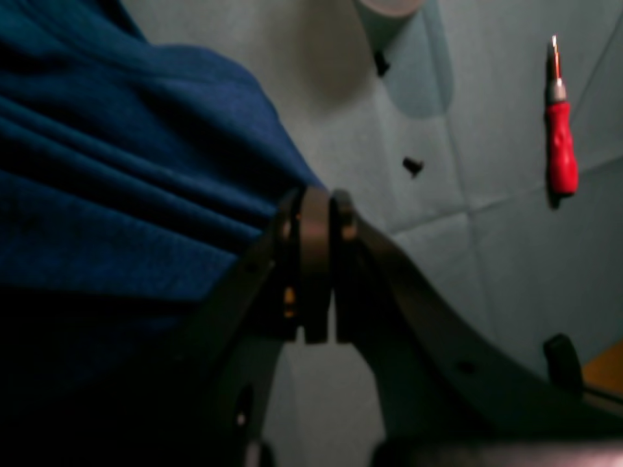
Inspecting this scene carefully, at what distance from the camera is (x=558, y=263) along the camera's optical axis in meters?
0.315

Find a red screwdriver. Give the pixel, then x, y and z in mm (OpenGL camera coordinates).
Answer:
(561, 146), at (222, 77, -305)

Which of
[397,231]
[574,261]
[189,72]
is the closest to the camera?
[189,72]

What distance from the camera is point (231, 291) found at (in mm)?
74

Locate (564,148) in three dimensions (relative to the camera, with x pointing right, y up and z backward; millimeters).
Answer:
(225, 76, -305)

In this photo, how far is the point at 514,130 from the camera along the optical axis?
0.300 metres

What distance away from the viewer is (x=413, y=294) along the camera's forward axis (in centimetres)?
7.1

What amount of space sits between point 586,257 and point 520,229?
0.312 ft

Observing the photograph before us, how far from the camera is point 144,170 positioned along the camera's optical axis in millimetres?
175

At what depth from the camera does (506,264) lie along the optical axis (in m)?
0.289

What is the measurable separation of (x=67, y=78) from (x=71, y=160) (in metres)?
0.047

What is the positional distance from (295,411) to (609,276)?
340 millimetres

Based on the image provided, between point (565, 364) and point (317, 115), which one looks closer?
point (317, 115)

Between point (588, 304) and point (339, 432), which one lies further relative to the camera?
point (588, 304)

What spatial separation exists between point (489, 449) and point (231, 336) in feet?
0.137

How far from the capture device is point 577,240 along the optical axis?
0.327 metres

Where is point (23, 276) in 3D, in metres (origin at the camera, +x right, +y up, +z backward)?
(-0.124, -0.019, -0.158)

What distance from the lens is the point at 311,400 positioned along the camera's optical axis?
220 mm
